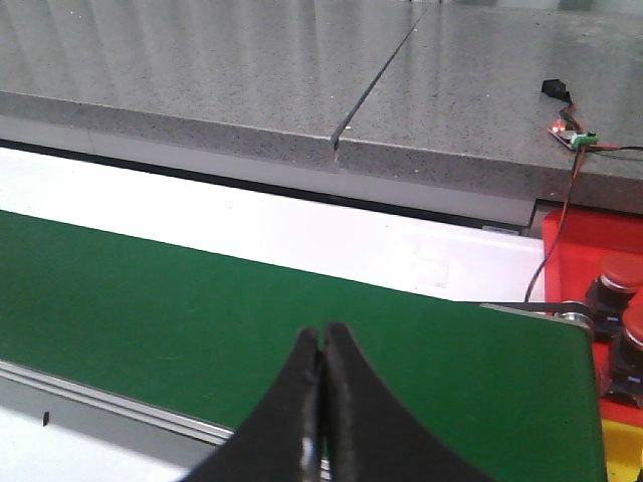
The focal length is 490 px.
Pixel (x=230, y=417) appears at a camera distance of 0.31 meters.
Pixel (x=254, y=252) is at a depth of 0.55 meters.
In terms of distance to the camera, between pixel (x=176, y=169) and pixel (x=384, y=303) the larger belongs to pixel (x=176, y=169).
